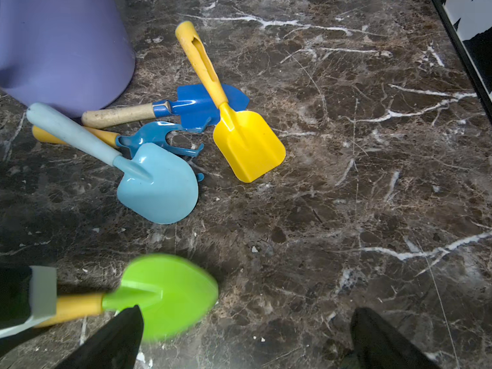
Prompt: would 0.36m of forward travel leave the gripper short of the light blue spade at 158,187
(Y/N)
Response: N

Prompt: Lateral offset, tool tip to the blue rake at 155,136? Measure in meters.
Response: left: 0.114

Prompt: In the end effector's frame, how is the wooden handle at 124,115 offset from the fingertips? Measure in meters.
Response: left: 0.153, up: 0.046, forward: 0.222

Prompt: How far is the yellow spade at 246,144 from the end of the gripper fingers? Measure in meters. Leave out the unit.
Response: 0.203

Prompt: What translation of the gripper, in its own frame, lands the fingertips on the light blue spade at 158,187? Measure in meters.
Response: left: 0.102, down: 0.021, forward: 0.166

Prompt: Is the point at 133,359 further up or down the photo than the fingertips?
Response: down

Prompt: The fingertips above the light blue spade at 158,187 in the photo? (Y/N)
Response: N

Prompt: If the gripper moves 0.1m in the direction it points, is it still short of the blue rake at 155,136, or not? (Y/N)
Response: Y

